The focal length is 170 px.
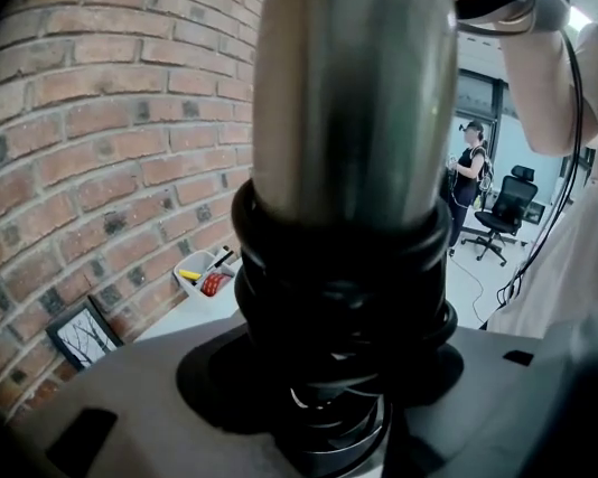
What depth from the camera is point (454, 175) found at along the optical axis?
125.4cm

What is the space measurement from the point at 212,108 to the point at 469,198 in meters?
2.214

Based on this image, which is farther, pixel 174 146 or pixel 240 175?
pixel 240 175

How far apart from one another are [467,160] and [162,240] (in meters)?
2.285

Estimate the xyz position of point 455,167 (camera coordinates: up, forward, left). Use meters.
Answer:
(0.720, 1.203, -1.562)

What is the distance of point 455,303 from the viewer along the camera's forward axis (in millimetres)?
1009

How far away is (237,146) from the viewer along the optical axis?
16.18 inches

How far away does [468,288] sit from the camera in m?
1.100

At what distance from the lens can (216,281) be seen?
1.082ft

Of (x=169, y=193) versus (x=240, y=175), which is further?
(x=240, y=175)

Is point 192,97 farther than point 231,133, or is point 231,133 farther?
point 231,133

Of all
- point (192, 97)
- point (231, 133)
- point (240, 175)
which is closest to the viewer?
point (192, 97)

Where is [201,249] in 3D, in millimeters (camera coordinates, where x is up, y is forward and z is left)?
(-26, 397, 242)

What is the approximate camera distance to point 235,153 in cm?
41.2

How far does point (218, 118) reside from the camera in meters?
0.332

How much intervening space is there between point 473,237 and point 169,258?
10.275 ft

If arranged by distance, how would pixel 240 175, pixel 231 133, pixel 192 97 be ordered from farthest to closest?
pixel 240 175 > pixel 231 133 > pixel 192 97

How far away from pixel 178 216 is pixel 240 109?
30.9 centimetres

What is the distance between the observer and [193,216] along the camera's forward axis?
1.177ft

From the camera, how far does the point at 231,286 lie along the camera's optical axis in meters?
0.344

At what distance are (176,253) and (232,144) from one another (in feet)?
0.966

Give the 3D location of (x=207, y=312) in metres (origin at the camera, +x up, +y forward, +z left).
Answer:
(-0.161, 0.341, 0.201)

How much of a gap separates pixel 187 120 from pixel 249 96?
20.1 centimetres
